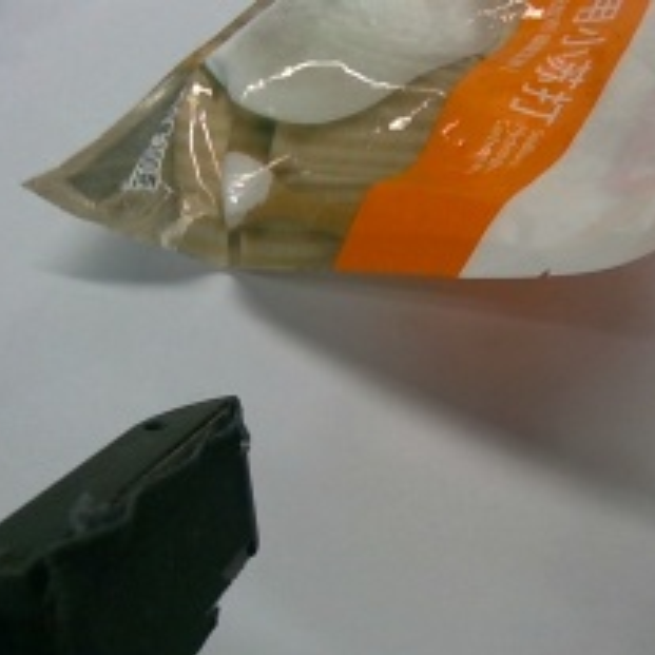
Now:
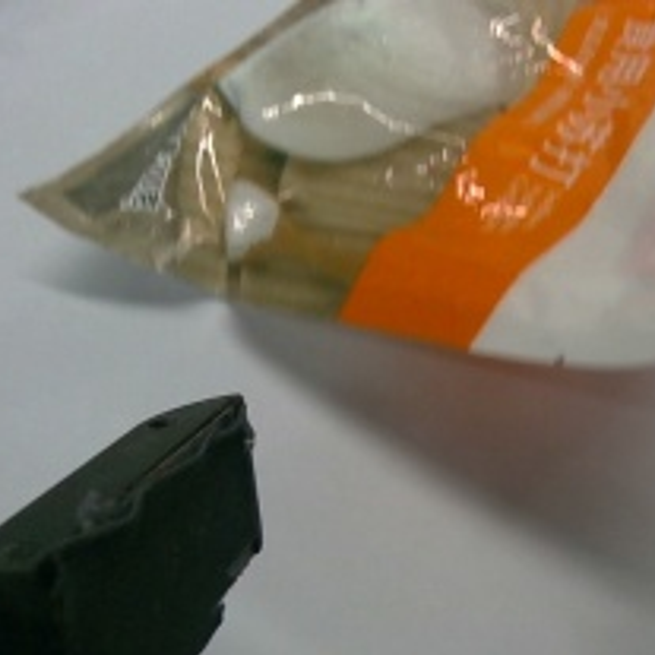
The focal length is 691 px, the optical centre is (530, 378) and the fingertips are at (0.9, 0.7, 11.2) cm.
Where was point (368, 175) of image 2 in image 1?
[355, 133]
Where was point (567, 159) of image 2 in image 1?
[548, 98]
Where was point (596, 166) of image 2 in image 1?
[576, 101]
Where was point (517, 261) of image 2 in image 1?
[502, 193]
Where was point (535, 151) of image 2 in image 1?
[516, 94]
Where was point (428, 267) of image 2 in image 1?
[417, 207]
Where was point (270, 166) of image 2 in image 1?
[260, 135]
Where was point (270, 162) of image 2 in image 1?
[260, 132]
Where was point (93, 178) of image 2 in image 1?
[93, 164]
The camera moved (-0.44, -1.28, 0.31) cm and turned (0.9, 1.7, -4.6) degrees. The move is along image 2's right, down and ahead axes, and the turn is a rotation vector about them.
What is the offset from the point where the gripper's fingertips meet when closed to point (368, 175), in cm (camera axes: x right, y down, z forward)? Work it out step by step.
Match in image 1: (355, 133)
Lens distortion: small
With the camera's turn undone = (355, 133) rotated by (-0.9, -1.7, 4.6) degrees = (354, 129)
Parallax in y = 129 - 175 = -46 px
Pixels from centre = 129 - 378 = -249 px
Depth = (focal length × move down - pixels from centre × move ahead) / parallax = (691 × (-1.28) - (-249) × 0.31) / (-46) = (-884.48 - (-77.19)) / (-46) = -807.29 / (-46) = 17.5 cm
Right of the camera = (x - centre x) × depth / focal length = (368 - 530) × 17.5 / 691 = -4.1 cm
Down from the camera = (y - centre y) × depth / focal length = (175 - 378) × 17.5 / 691 = -5.1 cm
Offset = (right, down, depth) - fingertips = (-4.1, -5.1, 17.5) - (0.9, 0.7, 11.2) = (-5.0, -5.8, 6.3) cm
Between the fingers? no
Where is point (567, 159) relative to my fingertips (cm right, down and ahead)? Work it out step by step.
Match in image 1: (548, 98)
Lens distortion: small
With the camera's turn undone = (548, 98) rotated by (-0.9, -1.7, 4.6) degrees = (549, 112)
Parallax in y = 112 - 159 = -47 px
Pixels from centre = 112 - 378 = -266 px
Depth = (focal length × move down - pixels from centre × move ahead) / parallax = (691 × (-1.28) - (-266) × 0.31) / (-47) = (-884.48 - (-82.46)) / (-47) = -802.02 / (-47) = 17.1 cm
Right of the camera = (x - centre x) × depth / focal length = (567 - 530) × 17.1 / 691 = 0.9 cm
Down from the camera = (y - centre y) × depth / focal length = (159 - 378) × 17.1 / 691 = -5.4 cm
Offset = (right, down, depth) - fingertips = (0.9, -5.4, 17.1) - (0.9, 0.7, 11.2) = (0.0, -6.1, 5.9) cm
Between the fingers? no
